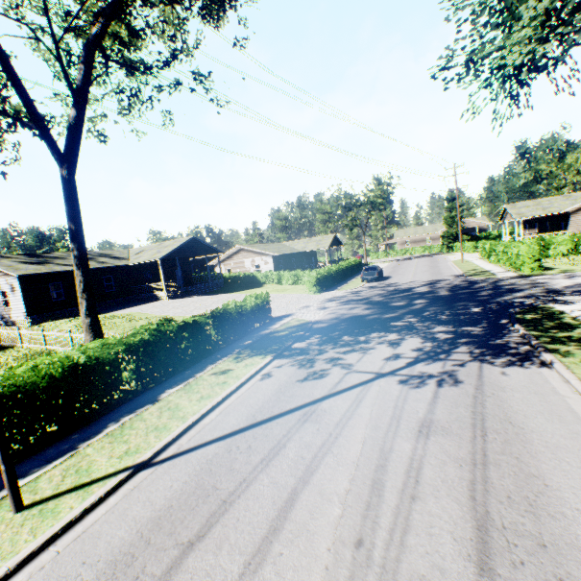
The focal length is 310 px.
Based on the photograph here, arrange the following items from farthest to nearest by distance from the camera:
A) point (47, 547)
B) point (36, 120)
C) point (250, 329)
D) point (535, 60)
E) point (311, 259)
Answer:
1. point (311, 259)
2. point (250, 329)
3. point (36, 120)
4. point (535, 60)
5. point (47, 547)

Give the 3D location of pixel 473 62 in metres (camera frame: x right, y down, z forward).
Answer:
(3.40, -4.23, 5.80)

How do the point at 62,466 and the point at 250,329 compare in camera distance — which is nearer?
the point at 62,466

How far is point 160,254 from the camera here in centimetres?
3203

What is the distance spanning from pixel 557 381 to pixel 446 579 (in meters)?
6.40

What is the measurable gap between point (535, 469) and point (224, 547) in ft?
16.7

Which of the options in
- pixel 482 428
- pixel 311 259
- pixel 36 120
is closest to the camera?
pixel 482 428

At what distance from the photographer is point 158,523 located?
5.00 m

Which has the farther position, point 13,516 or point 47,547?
point 13,516

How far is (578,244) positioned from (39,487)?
41945 millimetres

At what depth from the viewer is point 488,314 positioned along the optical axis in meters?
14.4

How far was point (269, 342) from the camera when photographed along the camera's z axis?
1464 cm

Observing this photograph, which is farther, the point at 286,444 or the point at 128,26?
the point at 128,26

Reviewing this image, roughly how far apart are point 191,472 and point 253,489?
4.92 feet

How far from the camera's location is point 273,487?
5460mm

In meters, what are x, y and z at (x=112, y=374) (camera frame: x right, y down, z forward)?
(-5.74, 2.70, 9.78)

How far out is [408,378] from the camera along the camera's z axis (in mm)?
8993

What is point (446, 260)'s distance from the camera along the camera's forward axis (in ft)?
148

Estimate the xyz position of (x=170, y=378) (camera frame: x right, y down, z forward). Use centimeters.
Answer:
(-456, 335, 1154)

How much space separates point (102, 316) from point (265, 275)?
847 inches

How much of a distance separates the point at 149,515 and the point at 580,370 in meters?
10.3

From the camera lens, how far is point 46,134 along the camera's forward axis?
10.6 metres

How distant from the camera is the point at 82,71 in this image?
10980 mm
